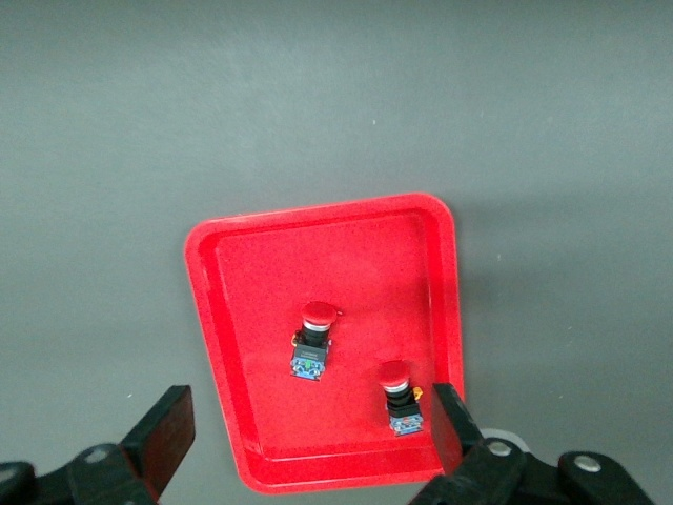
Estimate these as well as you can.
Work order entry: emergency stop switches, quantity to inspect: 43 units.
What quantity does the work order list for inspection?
43 units

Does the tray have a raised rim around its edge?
Yes, the tray has a raised rim around its edge.

Lateral offset direction of the tray at (221, 315) relative to the TCP: left or right? Format: JSON
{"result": "left"}

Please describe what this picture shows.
The picture shows a red tray on a plain grey-green surface, holding two small push-button switches with red caps, with the dark jaws of a gripper visible at the lower edge.

The tray at (221, 315) — how far ahead of the fingertips along the approach axis in cm? Format: JSON
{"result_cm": 26.9}

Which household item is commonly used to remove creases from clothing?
A clothes iron

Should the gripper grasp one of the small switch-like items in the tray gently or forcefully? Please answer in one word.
Gently

